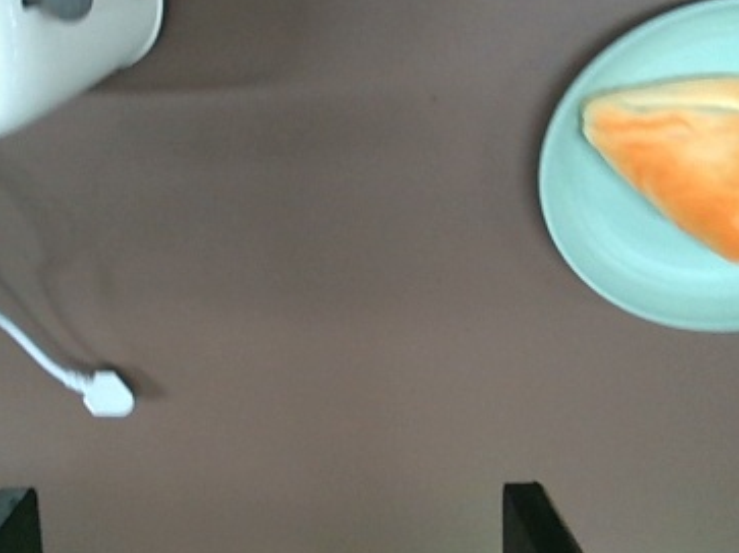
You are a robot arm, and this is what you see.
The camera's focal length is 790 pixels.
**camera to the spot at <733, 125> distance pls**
401 millimetres

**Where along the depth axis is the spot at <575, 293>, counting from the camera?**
513 millimetres

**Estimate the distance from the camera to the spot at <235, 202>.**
522 millimetres

